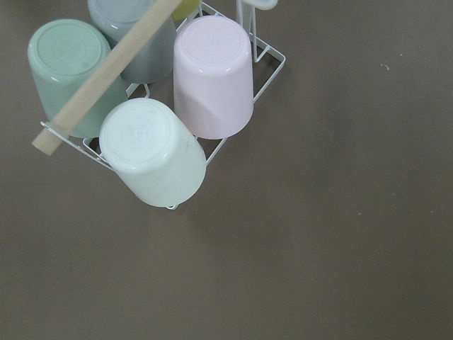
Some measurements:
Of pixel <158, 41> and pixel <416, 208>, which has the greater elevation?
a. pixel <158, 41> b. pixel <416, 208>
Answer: a
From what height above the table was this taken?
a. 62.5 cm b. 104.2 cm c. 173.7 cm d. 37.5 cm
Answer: d
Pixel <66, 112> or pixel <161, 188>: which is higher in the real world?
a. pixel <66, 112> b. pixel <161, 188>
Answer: a
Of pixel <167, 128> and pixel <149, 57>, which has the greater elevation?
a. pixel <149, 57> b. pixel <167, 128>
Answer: b
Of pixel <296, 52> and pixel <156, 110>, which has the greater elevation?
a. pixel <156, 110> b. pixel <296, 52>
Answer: a
